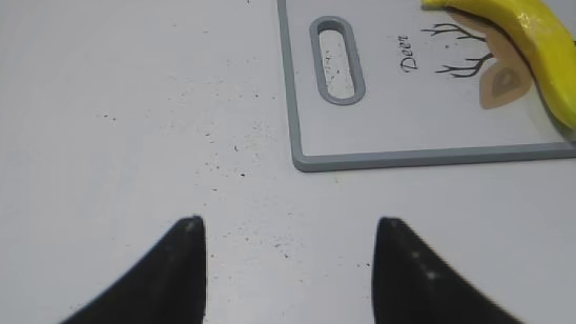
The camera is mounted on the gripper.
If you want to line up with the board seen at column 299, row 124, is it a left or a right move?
right

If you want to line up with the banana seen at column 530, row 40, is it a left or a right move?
right

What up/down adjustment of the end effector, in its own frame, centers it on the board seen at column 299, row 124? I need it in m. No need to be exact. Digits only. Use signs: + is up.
-0.07

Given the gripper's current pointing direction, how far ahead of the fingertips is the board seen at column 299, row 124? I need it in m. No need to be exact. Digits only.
0.28

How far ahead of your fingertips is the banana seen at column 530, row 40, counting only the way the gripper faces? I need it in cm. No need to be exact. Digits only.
32

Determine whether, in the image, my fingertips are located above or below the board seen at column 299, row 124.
below

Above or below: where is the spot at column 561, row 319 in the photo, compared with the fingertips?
below

